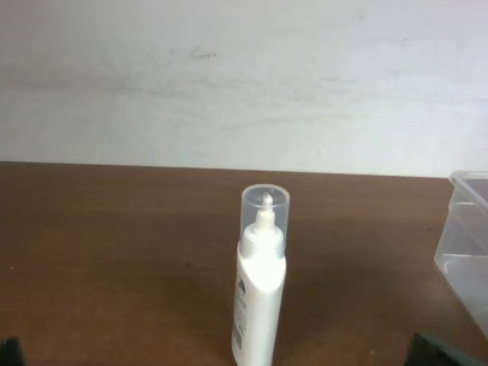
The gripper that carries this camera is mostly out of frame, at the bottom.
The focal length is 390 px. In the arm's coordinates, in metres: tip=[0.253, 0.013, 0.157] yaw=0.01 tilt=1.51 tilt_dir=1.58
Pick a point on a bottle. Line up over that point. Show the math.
Bottle: pixel (261, 263)
Going straight down, the gripper lands: below the image
Offset right in the image: about 0.029 m
Offset up in the image: about 0.134 m
Image right, in the arm's axes = (cos(yaw), sin(yaw)) = (cos(0.01), sin(0.01)) = (1.000, 0.010)
Image up, in the arm's axes = (-sin(yaw), cos(yaw)) = (-0.010, 1.000)
Move = offset right * image right + offset up * image up = 0.029 * (1.000, 0.010) + 0.134 * (-0.010, 1.000) = (0.028, 0.134) m
Target = tip + move = (0.253, 0.013) + (0.028, 0.134) = (0.281, 0.147) m
Length of the move = sqrt(0.028^2 + 0.134^2) = 0.137 m
Already lined up (within 0.02 m)? 0.137 >= 0.02, so no
